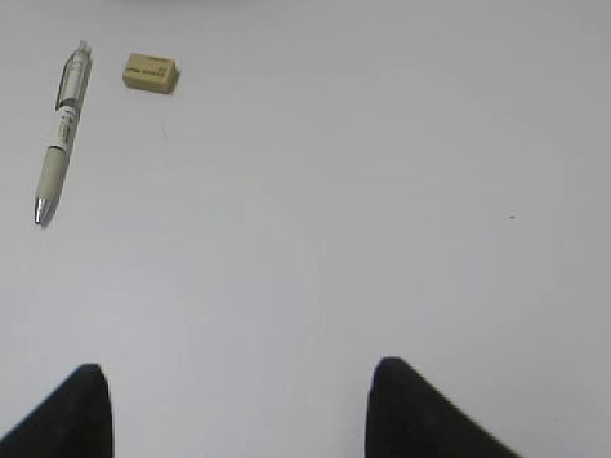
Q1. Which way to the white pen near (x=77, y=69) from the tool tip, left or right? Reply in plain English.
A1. Aligning the TCP with the white pen near (x=77, y=69) requires a shift to the left.

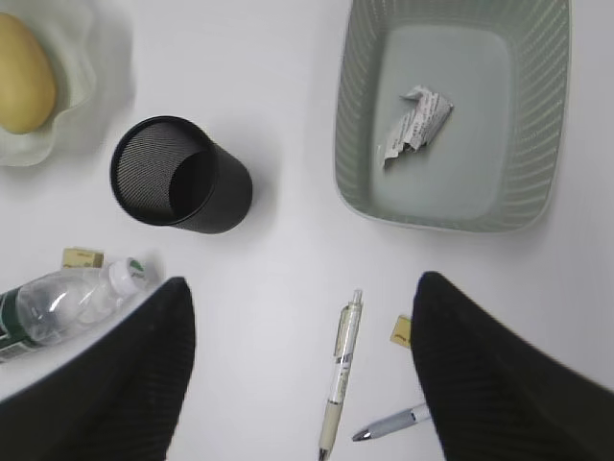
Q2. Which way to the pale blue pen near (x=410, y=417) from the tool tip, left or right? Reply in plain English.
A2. Aligning the TCP with the pale blue pen near (x=410, y=417) requires a shift to the right.

